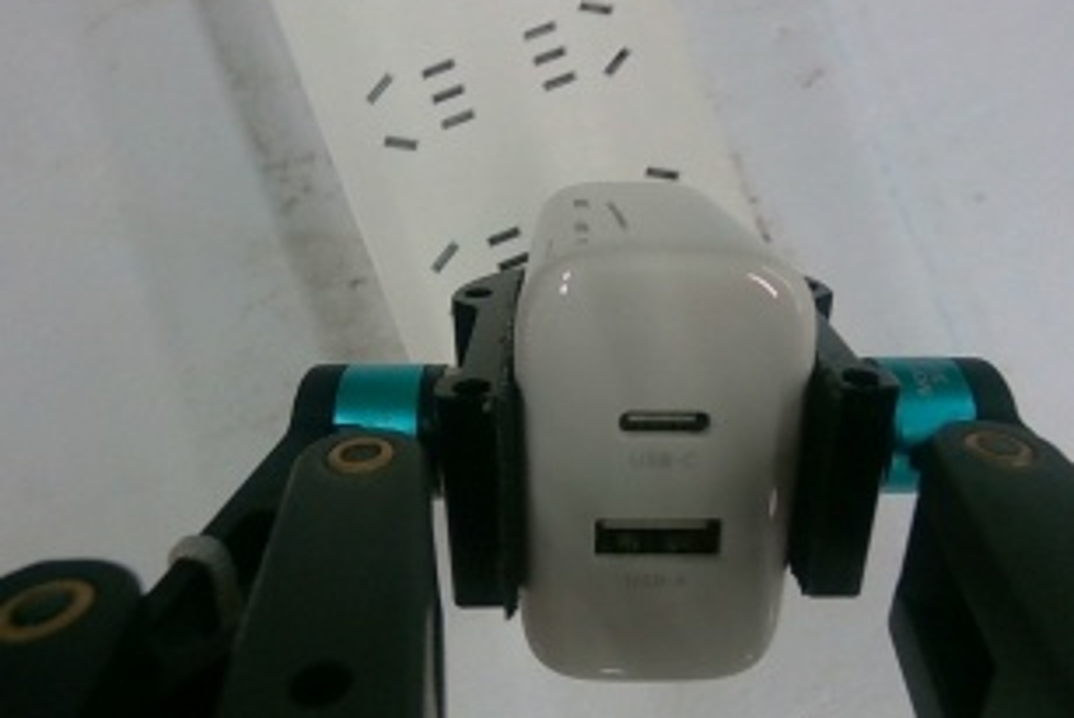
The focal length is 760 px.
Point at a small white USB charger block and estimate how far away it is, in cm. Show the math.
Position in the image: (662, 464)
Edge pixels: (527, 420), (795, 450)
Size in pixels = √((795 − 527)² + (450 − 420)²) = 270 px
True size ≈ 3.3 cm
Distance from the camera = focal length × true size / size in pixels = 760 × 3.3 / 270 = 9.3 cm
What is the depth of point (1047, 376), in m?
0.208
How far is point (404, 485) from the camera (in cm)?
7.4
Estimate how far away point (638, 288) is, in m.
0.085
